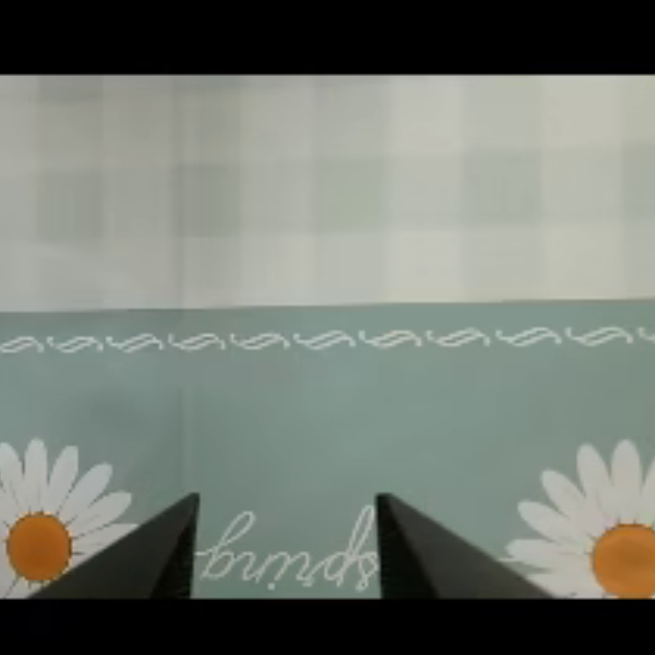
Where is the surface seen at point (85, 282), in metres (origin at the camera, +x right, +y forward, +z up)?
(-0.139, 0.405, 0.026)

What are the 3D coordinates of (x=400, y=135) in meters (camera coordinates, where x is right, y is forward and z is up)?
(0.040, 0.403, 0.105)

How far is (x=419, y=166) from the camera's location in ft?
1.313

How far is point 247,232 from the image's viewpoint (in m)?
0.404

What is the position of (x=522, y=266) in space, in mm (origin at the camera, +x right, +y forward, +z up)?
(103, 390, 32)

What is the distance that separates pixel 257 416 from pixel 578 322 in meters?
0.177

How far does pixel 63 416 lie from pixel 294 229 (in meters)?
0.168

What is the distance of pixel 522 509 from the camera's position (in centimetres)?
37.4

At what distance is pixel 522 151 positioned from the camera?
397mm

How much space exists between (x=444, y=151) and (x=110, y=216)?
19.0 cm

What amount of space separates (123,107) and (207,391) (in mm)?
172

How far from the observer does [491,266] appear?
1.284 ft

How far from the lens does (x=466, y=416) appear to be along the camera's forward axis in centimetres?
38.2

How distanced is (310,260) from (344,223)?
2.8cm

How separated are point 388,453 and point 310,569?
7.5cm

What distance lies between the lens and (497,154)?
39.8 centimetres

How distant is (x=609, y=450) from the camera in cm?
37.4

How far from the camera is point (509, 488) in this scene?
376 mm
